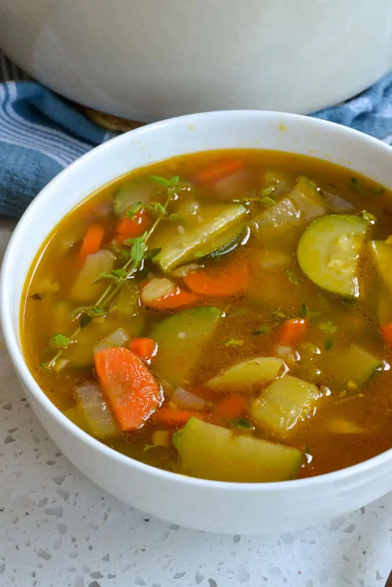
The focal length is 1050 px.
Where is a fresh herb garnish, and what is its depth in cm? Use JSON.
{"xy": [123, 270], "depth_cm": 35.5}
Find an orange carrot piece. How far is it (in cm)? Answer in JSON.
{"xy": [127, 386], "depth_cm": 32.9}
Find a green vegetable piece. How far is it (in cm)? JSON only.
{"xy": [233, 455], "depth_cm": 30.8}
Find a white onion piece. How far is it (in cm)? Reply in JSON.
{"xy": [96, 410], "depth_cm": 32.4}
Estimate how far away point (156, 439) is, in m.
0.319
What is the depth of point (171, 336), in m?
0.343
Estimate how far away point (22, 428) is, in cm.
35.6
